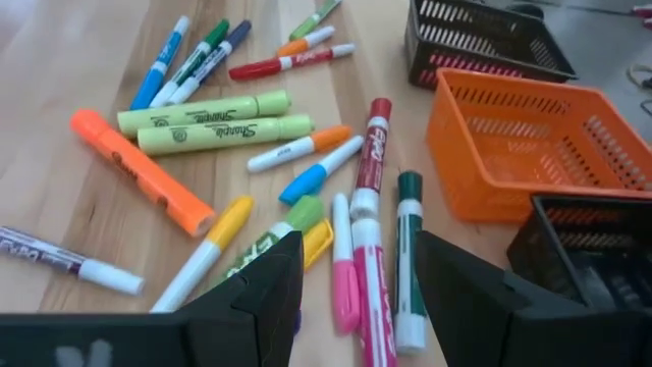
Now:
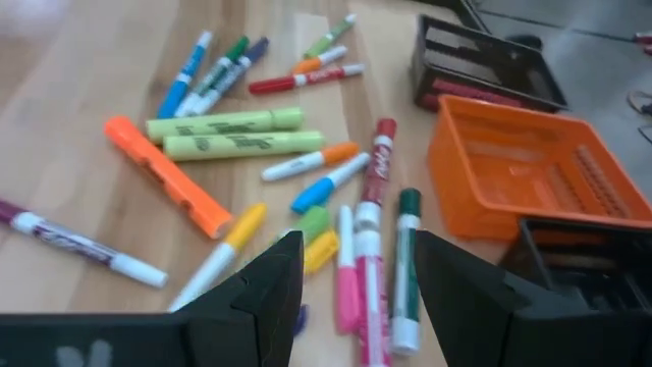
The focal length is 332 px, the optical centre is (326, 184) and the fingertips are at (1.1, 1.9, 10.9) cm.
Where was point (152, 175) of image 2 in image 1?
[125, 171]
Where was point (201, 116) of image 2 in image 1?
[178, 105]
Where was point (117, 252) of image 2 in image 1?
[86, 258]
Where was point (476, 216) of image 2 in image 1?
[483, 197]
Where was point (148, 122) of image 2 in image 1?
[119, 115]
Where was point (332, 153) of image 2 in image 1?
[323, 138]
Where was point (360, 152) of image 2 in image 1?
[353, 135]
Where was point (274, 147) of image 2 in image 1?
[259, 134]
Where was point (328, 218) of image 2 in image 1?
[321, 208]
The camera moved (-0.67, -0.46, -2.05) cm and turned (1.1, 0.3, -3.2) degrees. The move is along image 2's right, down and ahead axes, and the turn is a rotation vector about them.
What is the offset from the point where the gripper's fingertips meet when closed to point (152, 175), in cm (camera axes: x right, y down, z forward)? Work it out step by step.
Match in image 1: (125, 171)
Lens distortion: small
With the camera's turn undone = (125, 171) rotated by (-1.1, -0.3, 3.2) degrees = (124, 166)
Parallax in x = 124 - 152 = -28 px
Pixels from centre = 124 - 326 = -202 px
Depth = (focal length · move right - pixels from centre · move ahead) / parallax = (332 · (-0.67) - (-202) · (-2.05)) / (-28) = (-222.44 - 414.1) / (-28) = -636.54 / (-28) = 22.7 cm
Right of the camera = (x - centre x) · depth / focal length = (152 - 326) · 22.7 / 332 = -11.9 cm
Down from the camera = (y - centre y) · depth / focal length = (175 - 184) · 22.7 / 332 = -0.6 cm
Offset = (right, down, depth) - fingertips = (-11.9, -0.6, 22.7) - (1.1, 1.9, 10.9) = (-13.0, -2.5, 11.8) cm
If I closed now, would that point be between the fingertips? no
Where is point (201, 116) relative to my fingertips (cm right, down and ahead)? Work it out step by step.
Match in image 1: (178, 105)
Lens distortion: small
With the camera's turn undone = (178, 105) rotated by (-1.1, -0.3, 3.2) degrees = (181, 103)
Parallax in x = 181 - 201 = -20 px
Pixels from centre = 181 - 326 = -145 px
Depth = (focal length · move right - pixels from centre · move ahead) / parallax = (332 · (-0.67) - (-145) · (-2.05)) / (-20) = (-222.44 - 297.25) / (-20) = -519.69 / (-20) = 26.0 cm
Right of the camera = (x - centre x) · depth / focal length = (201 - 326) · 26.0 / 332 = -9.8 cm
Down from the camera = (y - centre y) · depth / focal length = (116 - 184) · 26.0 / 332 = -5.3 cm
Offset = (right, down, depth) - fingertips = (-9.8, -5.3, 26.0) - (1.1, 1.9, 10.9) = (-10.9, -7.2, 15.1) cm
If I closed now, would that point be between the fingertips? no
